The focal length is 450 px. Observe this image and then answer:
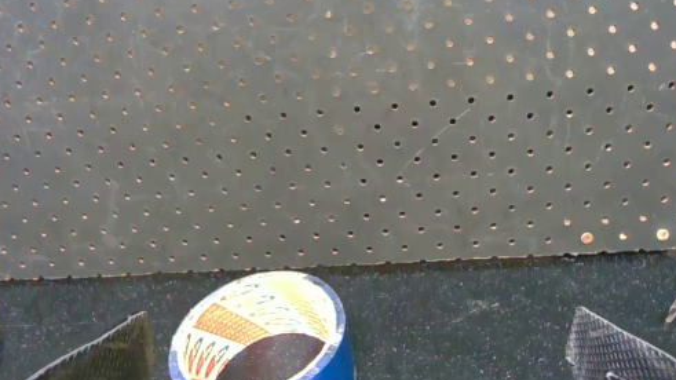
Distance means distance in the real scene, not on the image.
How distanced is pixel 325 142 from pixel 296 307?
0.370ft

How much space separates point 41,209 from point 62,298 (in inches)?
2.81

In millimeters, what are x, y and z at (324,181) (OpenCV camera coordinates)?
(-9, -7, 326)

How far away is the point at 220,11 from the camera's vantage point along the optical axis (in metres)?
0.301

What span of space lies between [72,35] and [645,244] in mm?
426

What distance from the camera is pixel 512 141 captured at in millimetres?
299

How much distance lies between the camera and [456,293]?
305 millimetres

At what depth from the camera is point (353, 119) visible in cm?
31.0

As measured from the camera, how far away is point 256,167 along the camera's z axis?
0.330m

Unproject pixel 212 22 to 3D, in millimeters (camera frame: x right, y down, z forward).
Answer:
(-84, -112, 304)

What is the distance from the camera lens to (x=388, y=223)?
328 mm

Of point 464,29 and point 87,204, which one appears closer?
point 464,29

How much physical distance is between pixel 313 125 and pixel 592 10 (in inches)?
7.66

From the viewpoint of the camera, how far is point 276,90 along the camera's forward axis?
31.1 cm

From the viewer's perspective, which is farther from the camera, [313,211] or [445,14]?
[313,211]

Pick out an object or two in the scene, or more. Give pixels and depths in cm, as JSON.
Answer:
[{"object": "blue tape roll", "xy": [262, 347], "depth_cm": 29.1}]

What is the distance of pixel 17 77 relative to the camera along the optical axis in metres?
0.336

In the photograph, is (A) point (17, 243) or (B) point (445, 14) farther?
(A) point (17, 243)
